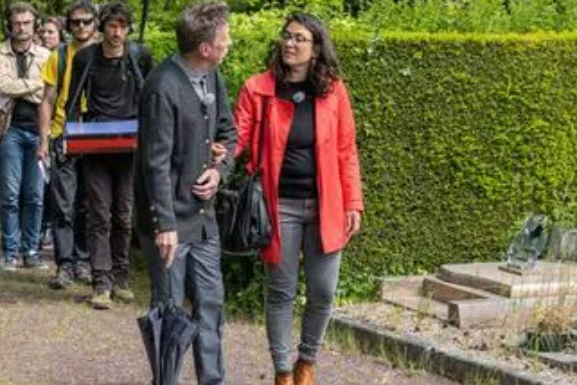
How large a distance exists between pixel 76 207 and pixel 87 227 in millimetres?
749

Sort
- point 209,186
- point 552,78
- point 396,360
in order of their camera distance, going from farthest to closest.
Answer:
point 552,78
point 396,360
point 209,186

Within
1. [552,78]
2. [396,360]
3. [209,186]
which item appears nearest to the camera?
[209,186]

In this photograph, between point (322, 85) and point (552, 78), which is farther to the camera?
point (552, 78)

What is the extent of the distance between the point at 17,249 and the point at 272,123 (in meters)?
4.71

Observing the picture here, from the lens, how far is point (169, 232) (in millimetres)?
8737

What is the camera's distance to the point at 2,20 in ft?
60.7

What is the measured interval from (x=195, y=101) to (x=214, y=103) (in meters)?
0.16

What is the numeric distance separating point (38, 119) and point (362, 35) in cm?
256

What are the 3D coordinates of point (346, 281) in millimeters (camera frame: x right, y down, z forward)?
(390, 604, 12282)

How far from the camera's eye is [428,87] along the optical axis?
12.6m

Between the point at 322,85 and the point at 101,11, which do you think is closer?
the point at 322,85

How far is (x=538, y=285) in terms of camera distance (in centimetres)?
1198

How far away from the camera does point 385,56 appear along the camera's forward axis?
1233 cm

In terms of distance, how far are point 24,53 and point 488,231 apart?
3643 millimetres

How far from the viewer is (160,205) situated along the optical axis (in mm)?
8745

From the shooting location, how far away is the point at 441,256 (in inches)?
501

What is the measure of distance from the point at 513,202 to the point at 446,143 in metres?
0.75

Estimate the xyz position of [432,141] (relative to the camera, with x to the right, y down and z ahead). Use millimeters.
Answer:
(995, -355, 12597)

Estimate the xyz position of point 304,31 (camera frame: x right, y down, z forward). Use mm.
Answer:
(81, -816, 9189)

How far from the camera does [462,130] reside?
41.8ft

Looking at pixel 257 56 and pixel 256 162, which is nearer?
pixel 256 162

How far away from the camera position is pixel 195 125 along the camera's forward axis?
8956mm
